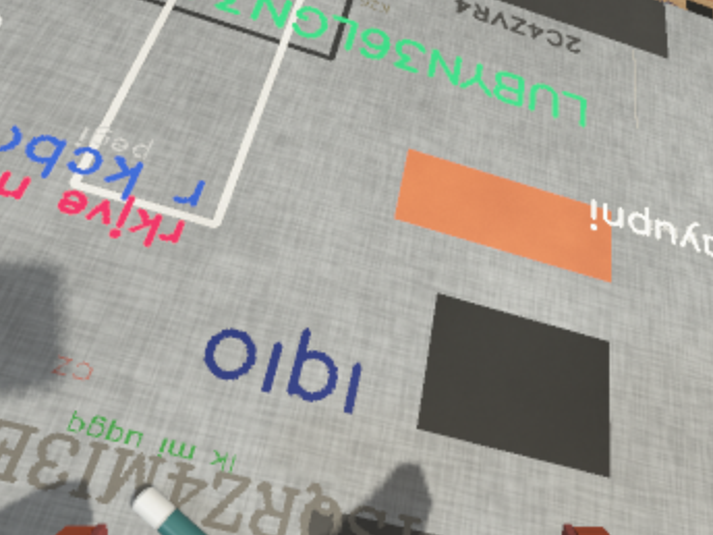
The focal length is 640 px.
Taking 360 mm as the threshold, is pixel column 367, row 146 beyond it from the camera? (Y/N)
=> N
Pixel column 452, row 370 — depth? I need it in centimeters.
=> It's about 23.7 cm away.
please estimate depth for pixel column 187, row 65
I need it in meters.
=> It's 0.281 m away.
